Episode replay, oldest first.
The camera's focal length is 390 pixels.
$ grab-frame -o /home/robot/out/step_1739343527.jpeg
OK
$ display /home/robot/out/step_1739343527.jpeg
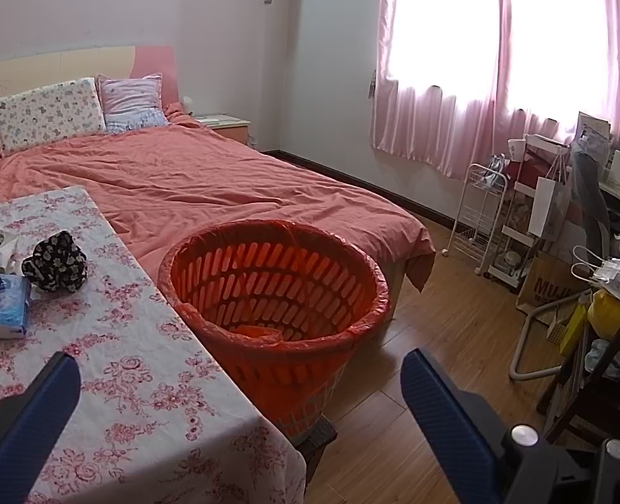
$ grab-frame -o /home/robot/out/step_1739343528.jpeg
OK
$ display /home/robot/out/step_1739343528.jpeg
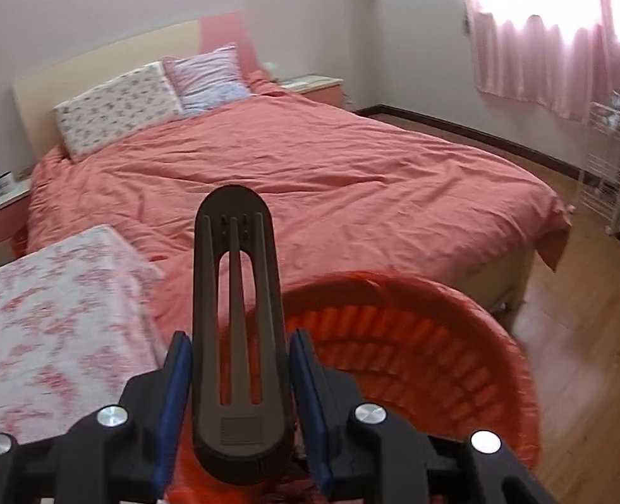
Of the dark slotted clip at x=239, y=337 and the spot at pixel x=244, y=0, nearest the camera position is the dark slotted clip at x=239, y=337.
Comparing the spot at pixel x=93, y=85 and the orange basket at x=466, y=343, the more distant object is the spot at pixel x=93, y=85.
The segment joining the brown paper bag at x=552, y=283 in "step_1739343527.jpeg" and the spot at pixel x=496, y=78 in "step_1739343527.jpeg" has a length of 3.9 feet.
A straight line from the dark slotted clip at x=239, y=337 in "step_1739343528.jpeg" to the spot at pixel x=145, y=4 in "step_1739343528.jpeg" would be 8.2 feet long.
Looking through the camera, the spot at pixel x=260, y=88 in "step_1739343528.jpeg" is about 7.2 feet away.
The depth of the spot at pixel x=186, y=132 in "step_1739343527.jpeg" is 7.0 feet.
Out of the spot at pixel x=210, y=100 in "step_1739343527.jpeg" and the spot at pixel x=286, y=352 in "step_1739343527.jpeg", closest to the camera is the spot at pixel x=286, y=352 in "step_1739343527.jpeg".
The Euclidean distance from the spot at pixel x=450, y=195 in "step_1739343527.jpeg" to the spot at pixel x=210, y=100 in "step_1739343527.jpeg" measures 6.4 feet.
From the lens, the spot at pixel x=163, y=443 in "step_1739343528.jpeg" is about 0.2 feet away.
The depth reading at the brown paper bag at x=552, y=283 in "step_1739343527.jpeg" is 5.5 feet.
